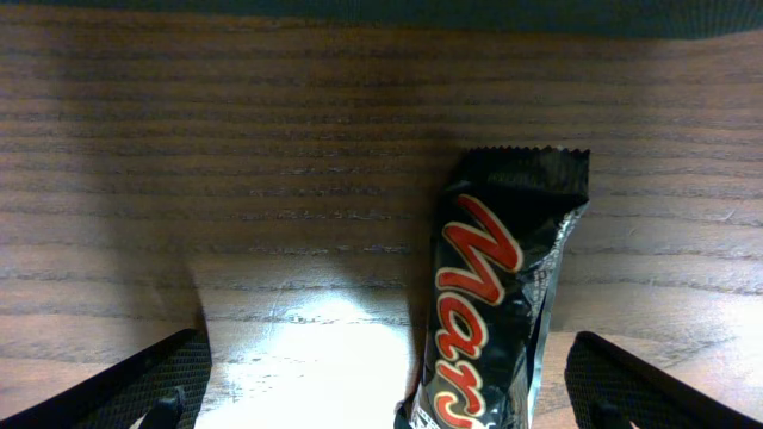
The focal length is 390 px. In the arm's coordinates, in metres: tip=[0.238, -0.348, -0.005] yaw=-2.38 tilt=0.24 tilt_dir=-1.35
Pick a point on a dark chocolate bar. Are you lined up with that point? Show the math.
Dark chocolate bar: at (513, 201)
Spot straight below the gripper: (378, 341)
Offset right in the image ≈ 0.022 m
Offset up in the image ≈ 0.041 m
Image right, in the arm's axes = (cos(yaw), sin(yaw)) = (cos(-2.38), sin(-2.38)) = (-0.724, -0.690)
Image up, in the arm's axes = (-sin(yaw), cos(yaw)) = (0.690, -0.724)
Move = offset right × image right + offset up × image up = 0.022 × (-0.724, -0.690) + 0.041 × (0.690, -0.724) = (0.012, -0.045) m
Goal = tip + move = (0.238, -0.348) + (0.012, -0.045) = (0.250, -0.393) m
Distance to move = √(0.012² + (-0.045)²) = 0.047 m
Lined up (within 0.02 m)? 0.047 ≥ 0.02, so no
